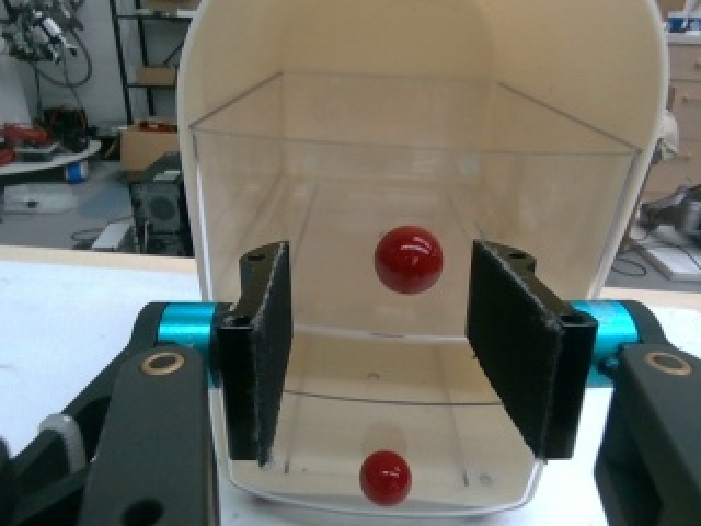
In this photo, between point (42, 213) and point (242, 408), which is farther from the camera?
point (42, 213)

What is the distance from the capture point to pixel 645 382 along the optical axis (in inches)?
2.48

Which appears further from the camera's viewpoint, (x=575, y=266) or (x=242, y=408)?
(x=575, y=266)

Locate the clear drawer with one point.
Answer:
(410,207)

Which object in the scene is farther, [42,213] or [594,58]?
[42,213]

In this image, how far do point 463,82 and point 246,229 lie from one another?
0.569 ft

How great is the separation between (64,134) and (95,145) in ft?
0.492

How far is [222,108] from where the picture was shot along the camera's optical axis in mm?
155

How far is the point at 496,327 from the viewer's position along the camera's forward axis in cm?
9.3

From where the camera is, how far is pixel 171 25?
236.3 cm

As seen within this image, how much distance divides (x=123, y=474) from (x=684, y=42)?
2.633m

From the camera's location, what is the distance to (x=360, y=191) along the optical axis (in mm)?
142

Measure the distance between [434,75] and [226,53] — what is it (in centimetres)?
14.5

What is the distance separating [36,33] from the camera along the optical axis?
2.117m

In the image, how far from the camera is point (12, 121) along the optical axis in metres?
2.212

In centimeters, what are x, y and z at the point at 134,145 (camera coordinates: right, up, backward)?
(-94.8, 51.5, -204.7)

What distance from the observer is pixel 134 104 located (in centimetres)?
248.2

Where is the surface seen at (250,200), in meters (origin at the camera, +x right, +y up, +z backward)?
(-0.030, 0.019, -0.142)
